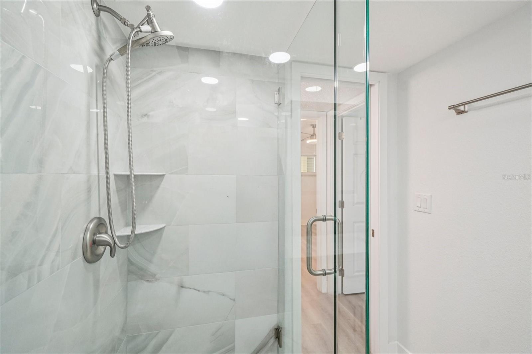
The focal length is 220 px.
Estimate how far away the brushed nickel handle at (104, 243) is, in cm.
92.4
